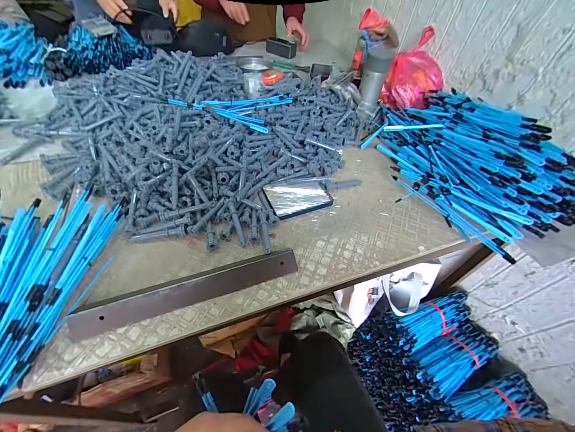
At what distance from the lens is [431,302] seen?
77.9 centimetres

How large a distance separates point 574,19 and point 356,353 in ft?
3.414

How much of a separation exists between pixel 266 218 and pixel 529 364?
2.722 feet

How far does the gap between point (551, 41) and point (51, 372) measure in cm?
101.8

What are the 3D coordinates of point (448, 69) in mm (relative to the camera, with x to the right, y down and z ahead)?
(470, -426, 720)

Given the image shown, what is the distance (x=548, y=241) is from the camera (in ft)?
1.507

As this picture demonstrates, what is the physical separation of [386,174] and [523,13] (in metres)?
0.442

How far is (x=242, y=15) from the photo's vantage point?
0.972 metres

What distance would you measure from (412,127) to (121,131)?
69.7 centimetres

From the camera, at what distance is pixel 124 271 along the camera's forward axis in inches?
15.31

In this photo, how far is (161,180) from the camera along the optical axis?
1.540 ft

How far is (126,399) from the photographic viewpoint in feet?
2.629

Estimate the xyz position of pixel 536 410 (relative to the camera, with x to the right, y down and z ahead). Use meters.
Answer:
(0.615, 0.480, 0.612)

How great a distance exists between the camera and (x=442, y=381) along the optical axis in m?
0.626

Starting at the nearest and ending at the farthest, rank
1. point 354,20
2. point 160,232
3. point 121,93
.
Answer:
point 160,232 < point 121,93 < point 354,20

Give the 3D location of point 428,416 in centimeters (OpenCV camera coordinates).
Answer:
(36.8, 52.3, 64.6)

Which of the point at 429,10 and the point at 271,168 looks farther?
the point at 429,10

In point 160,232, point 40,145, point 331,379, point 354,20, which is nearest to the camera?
point 160,232

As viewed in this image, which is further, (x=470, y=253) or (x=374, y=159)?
(x=470, y=253)

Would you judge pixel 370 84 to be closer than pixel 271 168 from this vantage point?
No

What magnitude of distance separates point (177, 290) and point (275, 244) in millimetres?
172

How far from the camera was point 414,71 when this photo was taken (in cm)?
73.0

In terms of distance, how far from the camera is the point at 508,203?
1.560 ft
